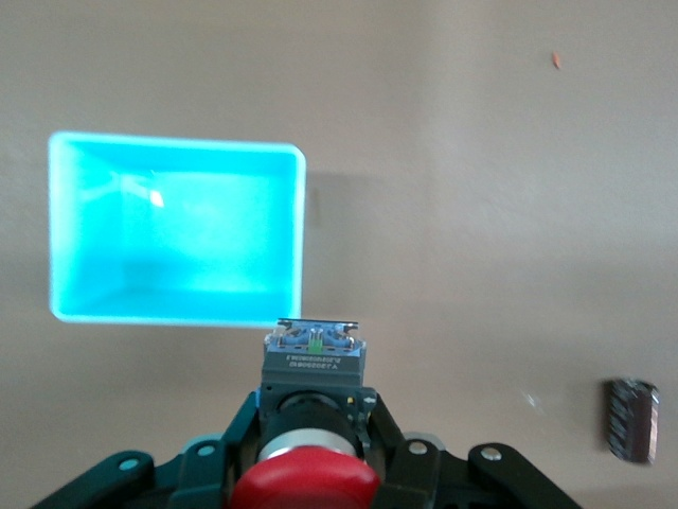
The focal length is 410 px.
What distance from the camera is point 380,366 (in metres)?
0.327

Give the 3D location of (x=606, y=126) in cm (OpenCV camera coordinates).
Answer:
(21.2, -10.6, 32.7)

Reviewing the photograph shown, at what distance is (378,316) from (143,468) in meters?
0.233

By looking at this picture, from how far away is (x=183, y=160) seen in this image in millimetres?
273

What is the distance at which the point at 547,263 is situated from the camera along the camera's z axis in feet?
1.089

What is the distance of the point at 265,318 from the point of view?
0.839 ft

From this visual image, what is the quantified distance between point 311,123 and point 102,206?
0.522 ft

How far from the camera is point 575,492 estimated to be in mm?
348

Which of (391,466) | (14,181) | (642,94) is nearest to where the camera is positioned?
(391,466)

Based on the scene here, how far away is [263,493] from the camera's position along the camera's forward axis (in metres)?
0.092

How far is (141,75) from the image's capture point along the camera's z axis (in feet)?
0.976

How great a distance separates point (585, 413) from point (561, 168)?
0.675ft

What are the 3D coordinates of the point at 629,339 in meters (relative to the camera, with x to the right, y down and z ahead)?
(0.242, 0.068, 0.342)

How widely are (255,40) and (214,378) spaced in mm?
256

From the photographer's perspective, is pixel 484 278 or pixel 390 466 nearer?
pixel 390 466

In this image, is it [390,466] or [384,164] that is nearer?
[390,466]

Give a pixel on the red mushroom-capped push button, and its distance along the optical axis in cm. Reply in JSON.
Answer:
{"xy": [307, 479], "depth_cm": 9.2}

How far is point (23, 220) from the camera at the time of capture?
29.8 centimetres
